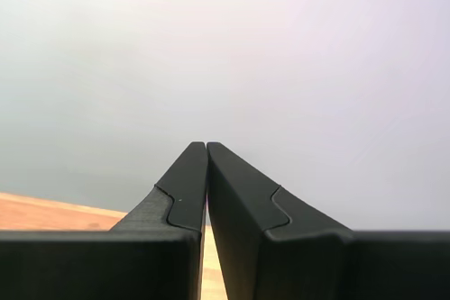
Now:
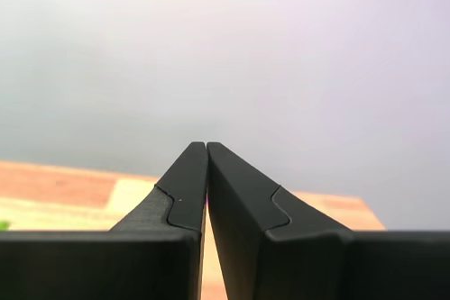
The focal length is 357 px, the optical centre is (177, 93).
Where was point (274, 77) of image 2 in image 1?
[306, 107]
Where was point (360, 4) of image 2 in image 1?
[396, 35]
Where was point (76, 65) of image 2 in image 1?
[110, 93]
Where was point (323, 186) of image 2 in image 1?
[357, 219]
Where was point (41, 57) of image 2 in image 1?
[77, 84]
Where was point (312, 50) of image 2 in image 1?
[345, 81]
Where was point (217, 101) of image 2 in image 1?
[248, 130]
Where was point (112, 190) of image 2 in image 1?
hidden
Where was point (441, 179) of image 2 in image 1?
out of view
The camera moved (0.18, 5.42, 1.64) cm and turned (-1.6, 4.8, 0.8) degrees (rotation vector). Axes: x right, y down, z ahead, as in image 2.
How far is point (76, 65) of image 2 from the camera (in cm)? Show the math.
Match in image 1: (110, 93)
Lens distortion: small
With the camera's turn undone = (110, 93) rotated by (1.6, -4.8, -0.8) degrees = (78, 84)
Parallax in y = 84 - 65 = 19 px
Pixels from centre = 84 - 93 = -9 px
Depth = (focal length * move down - pixels from centre * move ahead) / parallax = (357 * 5.42 - (-9) * 1.64) / 19 = (1934.94 - (-14.76)) / 19 = 1949.7 / 19 = 102.6 cm
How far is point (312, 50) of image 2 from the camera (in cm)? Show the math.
Match in image 1: (345, 81)
Lens distortion: small
With the camera's turn undone = (345, 81) rotated by (1.6, -4.8, -0.8) degrees = (310, 70)
Parallax in y = 70 - 50 = 20 px
Pixels from centre = 70 - 93 = -23 px
Depth = (focal length * move down - pixels from centre * move ahead) / parallax = (357 * 5.42 - (-23) * 1.64) / 20 = (1934.94 - (-37.72)) / 20 = 1972.66 / 20 = 98.6 cm
